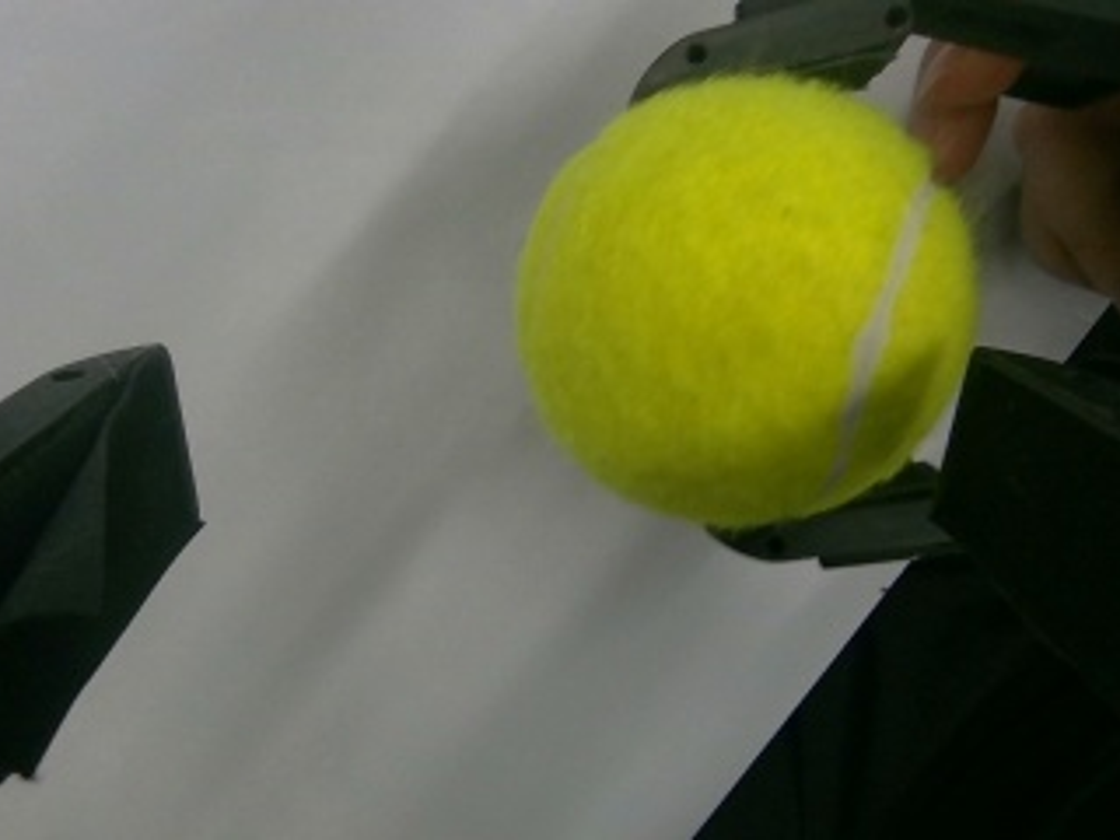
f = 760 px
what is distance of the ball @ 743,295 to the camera Roughly 9.4 centimetres from the viewpoint.
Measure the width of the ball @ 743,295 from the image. The ball @ 743,295: about 5.9 centimetres.
